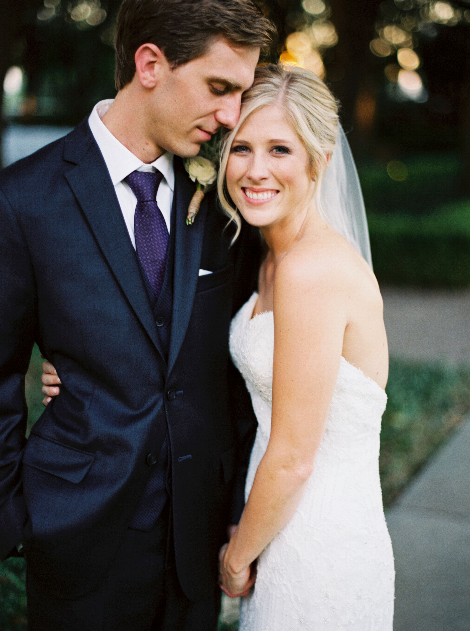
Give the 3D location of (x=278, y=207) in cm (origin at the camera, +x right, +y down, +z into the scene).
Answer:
(15, -37, 201)

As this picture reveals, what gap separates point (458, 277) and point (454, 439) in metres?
5.44

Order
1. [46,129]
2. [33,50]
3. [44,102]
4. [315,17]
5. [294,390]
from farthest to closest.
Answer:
[44,102], [46,129], [315,17], [33,50], [294,390]

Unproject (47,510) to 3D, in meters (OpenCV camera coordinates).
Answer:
(-0.59, 0.62, 1.88)

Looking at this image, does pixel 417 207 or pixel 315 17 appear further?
pixel 417 207

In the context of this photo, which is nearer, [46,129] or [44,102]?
[46,129]

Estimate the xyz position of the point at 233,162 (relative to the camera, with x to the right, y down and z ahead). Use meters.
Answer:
(-0.01, -0.53, 2.03)

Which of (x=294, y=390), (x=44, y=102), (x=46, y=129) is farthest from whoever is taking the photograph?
(x=44, y=102)

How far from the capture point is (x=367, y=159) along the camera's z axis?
65.5ft

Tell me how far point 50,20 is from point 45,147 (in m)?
7.10

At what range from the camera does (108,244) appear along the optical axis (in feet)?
5.93

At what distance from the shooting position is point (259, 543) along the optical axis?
1.92 m

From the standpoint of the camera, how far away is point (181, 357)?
1.93 metres

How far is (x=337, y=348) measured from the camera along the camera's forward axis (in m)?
1.75

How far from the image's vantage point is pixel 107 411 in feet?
6.05

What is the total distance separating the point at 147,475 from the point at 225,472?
0.35 metres

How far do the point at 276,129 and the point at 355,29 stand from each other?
29.8 ft

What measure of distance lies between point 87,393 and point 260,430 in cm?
64

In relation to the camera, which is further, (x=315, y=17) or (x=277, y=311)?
(x=315, y=17)

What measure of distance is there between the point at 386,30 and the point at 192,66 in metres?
13.8

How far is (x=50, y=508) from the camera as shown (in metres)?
1.88

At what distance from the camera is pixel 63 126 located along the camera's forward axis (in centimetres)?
1938

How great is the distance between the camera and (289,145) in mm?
1961
